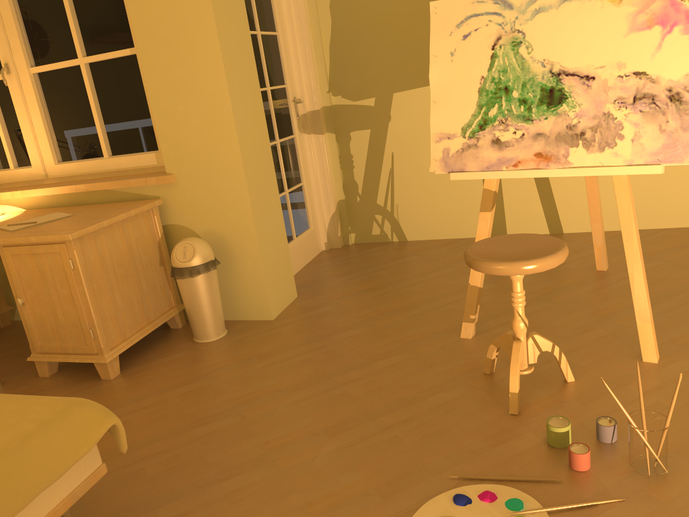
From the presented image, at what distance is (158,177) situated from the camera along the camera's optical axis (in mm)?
3118

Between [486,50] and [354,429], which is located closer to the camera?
[354,429]

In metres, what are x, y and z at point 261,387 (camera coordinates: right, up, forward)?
(-0.35, -0.54, 2.52)

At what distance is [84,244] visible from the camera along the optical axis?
2.70 meters

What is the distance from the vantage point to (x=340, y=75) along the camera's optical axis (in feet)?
13.5

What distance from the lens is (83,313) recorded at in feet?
8.91

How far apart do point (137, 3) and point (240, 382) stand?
1.89 meters

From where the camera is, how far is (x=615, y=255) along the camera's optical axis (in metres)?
3.42

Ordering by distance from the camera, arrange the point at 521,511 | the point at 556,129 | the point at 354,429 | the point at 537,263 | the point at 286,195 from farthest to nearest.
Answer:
the point at 286,195 > the point at 556,129 > the point at 354,429 > the point at 537,263 > the point at 521,511

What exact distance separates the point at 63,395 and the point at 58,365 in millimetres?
391

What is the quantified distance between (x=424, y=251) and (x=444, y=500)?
2.46m

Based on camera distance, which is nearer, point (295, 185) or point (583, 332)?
point (583, 332)

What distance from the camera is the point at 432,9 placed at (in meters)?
2.52

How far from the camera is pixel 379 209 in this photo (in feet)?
14.2

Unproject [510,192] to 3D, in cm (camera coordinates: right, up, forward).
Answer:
(111, 44, 399)

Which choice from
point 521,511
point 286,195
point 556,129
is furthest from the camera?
point 286,195

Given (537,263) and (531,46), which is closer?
(537,263)

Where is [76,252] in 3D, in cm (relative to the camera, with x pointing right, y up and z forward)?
(-118, 3, 263)

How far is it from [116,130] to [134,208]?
0.63 meters

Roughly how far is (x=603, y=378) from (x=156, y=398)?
71.1 inches

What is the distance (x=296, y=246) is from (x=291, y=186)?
407 mm

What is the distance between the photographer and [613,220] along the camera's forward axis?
3.84 meters

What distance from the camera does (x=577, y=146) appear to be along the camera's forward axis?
2.25 meters
